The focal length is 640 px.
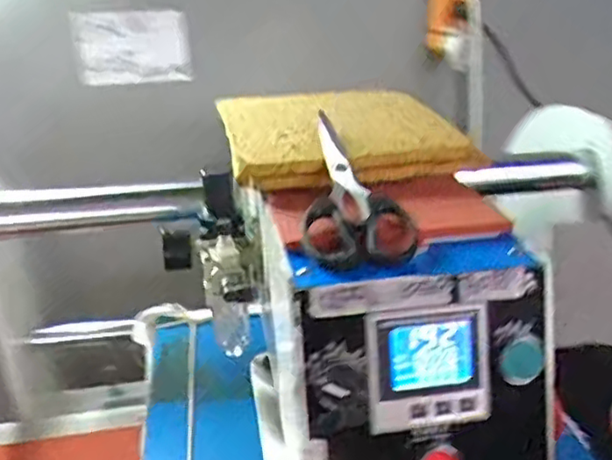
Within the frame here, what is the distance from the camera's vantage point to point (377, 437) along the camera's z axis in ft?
1.23

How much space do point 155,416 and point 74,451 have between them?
20.0 cm

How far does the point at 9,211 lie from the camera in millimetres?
679

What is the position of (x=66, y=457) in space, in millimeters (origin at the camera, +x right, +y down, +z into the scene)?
(-288, 273, 773)

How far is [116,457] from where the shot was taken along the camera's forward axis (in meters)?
0.75

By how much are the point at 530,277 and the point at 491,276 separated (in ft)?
0.07

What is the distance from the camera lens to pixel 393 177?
1.564ft

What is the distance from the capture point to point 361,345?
1.219ft

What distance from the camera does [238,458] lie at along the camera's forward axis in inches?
21.92

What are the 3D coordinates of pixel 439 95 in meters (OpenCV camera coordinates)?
(0.214, -0.215, 1.032)

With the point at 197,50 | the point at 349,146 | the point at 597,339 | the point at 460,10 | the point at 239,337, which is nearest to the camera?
the point at 349,146

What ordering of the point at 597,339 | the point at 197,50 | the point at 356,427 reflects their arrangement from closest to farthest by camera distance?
the point at 356,427, the point at 597,339, the point at 197,50

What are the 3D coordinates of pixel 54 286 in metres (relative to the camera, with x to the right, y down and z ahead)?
(-0.404, 0.091, 1.036)

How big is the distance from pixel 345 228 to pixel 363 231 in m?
0.01

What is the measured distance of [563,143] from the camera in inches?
31.88

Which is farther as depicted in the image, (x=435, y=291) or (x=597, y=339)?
(x=597, y=339)

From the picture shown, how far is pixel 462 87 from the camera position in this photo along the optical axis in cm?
98.9

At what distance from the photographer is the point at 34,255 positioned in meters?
1.02

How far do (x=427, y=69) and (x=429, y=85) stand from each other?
29 millimetres

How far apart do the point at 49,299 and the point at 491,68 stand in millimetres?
779

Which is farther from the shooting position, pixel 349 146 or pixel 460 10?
pixel 460 10

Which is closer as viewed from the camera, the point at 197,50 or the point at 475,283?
the point at 475,283

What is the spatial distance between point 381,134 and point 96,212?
0.33 metres
